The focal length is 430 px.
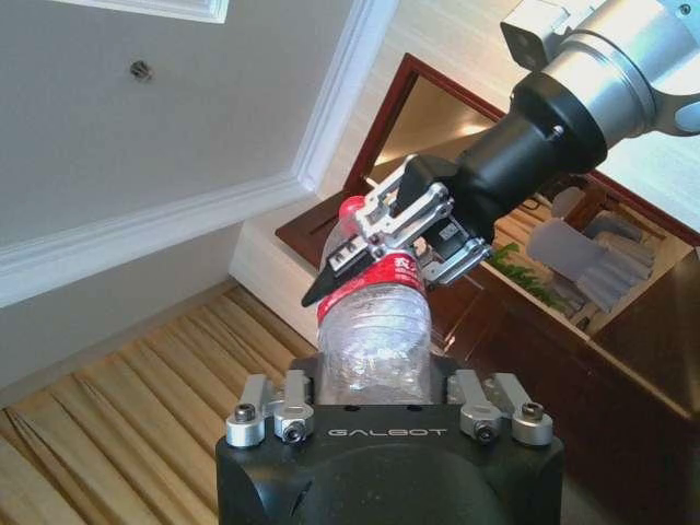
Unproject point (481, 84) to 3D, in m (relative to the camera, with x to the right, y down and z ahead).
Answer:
(0.581, -0.814, 1.907)

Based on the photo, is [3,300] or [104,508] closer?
[3,300]

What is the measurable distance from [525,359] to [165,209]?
1.86 m

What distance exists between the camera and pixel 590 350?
2008 millimetres

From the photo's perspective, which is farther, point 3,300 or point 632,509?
point 632,509

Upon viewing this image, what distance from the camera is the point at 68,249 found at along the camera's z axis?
1.67 meters

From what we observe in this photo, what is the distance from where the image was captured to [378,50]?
2.13 meters

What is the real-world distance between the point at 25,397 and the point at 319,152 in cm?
203.9

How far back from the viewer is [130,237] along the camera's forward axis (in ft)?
6.09

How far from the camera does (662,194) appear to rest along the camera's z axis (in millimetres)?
1678

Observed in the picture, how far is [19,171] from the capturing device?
4.457 ft

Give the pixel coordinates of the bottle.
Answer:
(372,340)

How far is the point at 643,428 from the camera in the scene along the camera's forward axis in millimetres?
1884

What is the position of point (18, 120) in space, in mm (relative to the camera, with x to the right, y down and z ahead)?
(-974, -429, 1249)

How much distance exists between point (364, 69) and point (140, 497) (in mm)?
2368

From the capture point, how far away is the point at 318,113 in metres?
2.40

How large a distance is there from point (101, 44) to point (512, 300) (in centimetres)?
194.0
